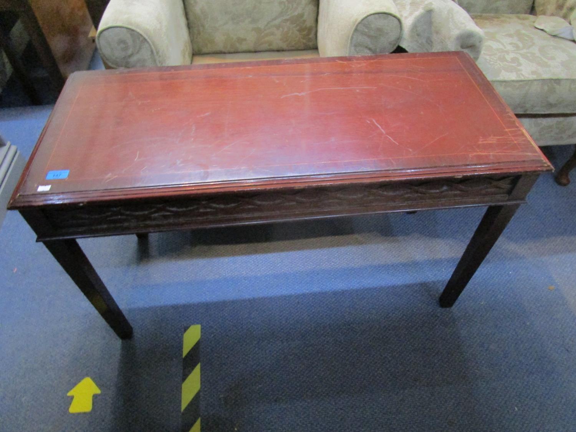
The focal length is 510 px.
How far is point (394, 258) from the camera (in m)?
1.77
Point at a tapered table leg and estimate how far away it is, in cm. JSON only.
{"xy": [477, 251], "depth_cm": 140.9}
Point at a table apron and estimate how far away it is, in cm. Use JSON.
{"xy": [269, 206], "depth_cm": 120.5}
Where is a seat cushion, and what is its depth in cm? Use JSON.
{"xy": [253, 56], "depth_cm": 190.8}
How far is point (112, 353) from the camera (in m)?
1.54
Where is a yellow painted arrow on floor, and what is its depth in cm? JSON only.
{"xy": [83, 396], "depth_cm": 145.9}
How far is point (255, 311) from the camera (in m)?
1.64
